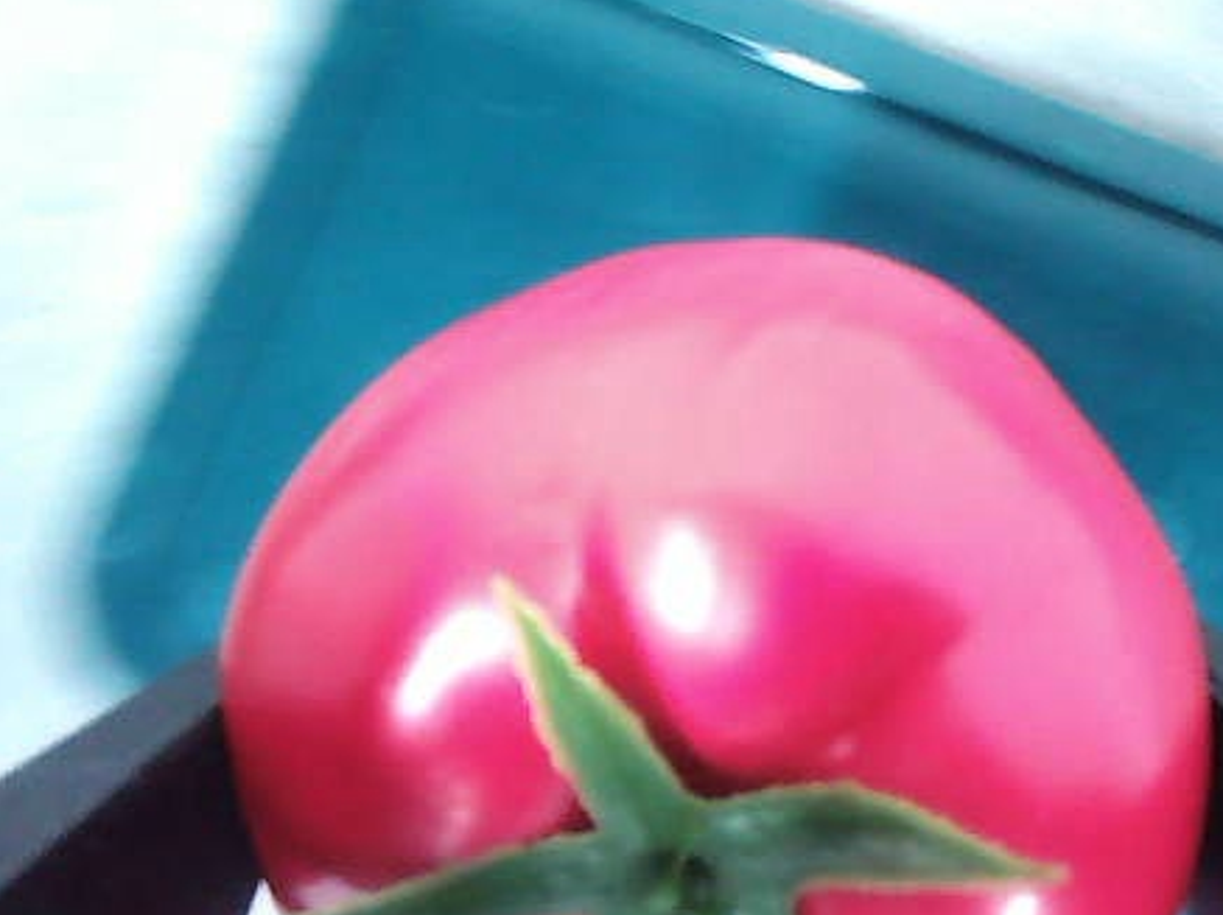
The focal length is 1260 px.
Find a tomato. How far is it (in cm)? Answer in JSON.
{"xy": [801, 502], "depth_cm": 7.9}
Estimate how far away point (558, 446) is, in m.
0.083
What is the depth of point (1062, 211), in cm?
21.2
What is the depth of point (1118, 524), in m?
0.089
